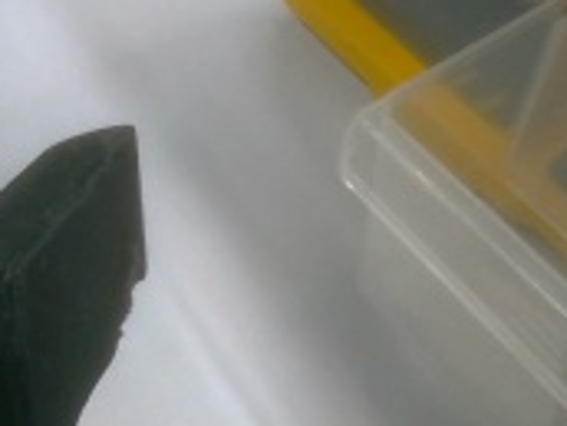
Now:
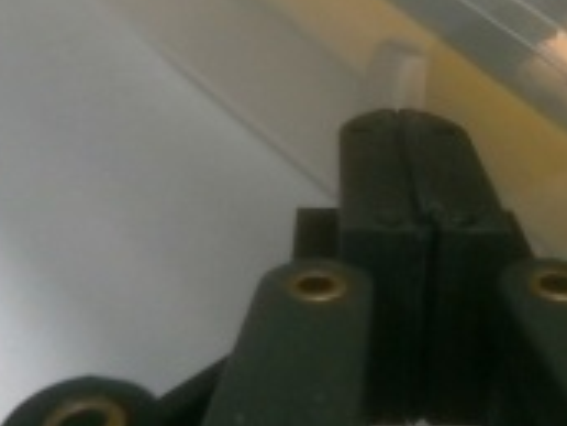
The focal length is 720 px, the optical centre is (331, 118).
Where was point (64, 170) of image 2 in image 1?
[405, 359]
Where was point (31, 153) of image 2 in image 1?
[383, 344]
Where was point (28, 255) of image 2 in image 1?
[388, 421]
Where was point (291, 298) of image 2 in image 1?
on the gripper
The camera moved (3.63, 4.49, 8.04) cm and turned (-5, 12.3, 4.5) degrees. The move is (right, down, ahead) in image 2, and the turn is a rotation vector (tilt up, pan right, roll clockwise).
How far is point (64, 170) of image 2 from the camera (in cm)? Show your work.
Match in image 1: (405, 359)
Lens distortion: small
With the camera's turn undone = (405, 359) rotated by (5, -12.3, -4.5) degrees = (266, 290)
Disparity in x = 266 - 64 = 202 px
Pixels from centre = 266 - 331 = -65 px
Depth = (focal length * move right - pixels from centre * move ahead) / disparity = (720 * 3.63 - (-65) * 8.04) / 202 = (2613.6 - (-522.6)) / 202 = 3136.2 / 202 = 15.5 cm
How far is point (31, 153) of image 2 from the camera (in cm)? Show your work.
Match in image 1: (383, 344)
Lens distortion: small
With the camera's turn undone = (383, 344) rotated by (5, -12.3, -4.5) degrees = (243, 279)
Disparity in x = 243 - 31 = 212 px
Pixels from centre = 243 - 331 = -88 px
Depth = (focal length * move right - pixels from centre * move ahead) / disparity = (720 * 3.63 - (-88) * 8.04) / 212 = (2613.6 - (-707.52)) / 212 = 3321.12 / 212 = 15.7 cm
